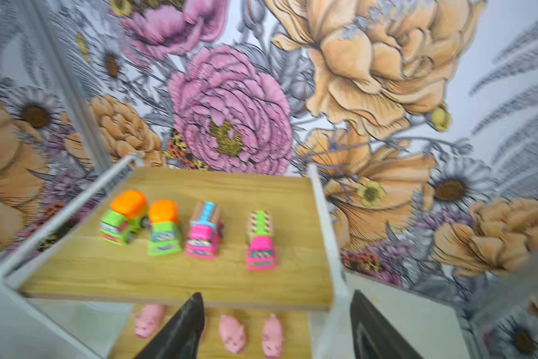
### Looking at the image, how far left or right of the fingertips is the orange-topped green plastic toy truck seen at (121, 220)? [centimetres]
I'd say 16.0 cm to the left.

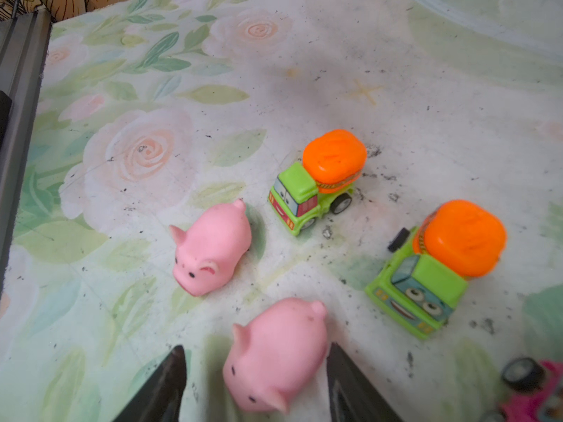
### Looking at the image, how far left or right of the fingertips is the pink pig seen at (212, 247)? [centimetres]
I'd say 1.9 cm to the left.

